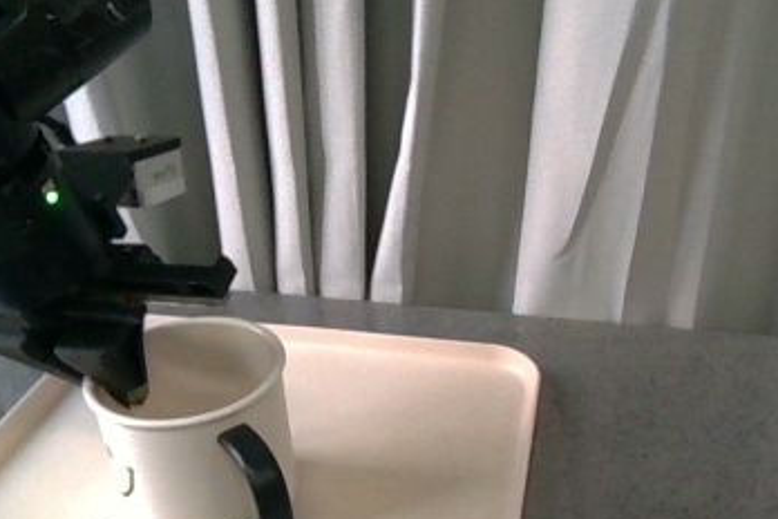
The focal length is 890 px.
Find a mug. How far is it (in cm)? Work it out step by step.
Location: (204, 464)
Edges: (106, 447), (288, 431)
Size in the image = √((288 − 106)² + (447 − 431)²) = 183 px
True size ≈ 8.3 cm
Depth = focal length × true size / size in the image = 890 × 8.3 / 183 = 40.4 cm
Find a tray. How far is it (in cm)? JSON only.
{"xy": [412, 430], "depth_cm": 52.6}
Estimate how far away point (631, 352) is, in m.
0.601
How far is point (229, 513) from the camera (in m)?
0.410
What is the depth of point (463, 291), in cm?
66.0
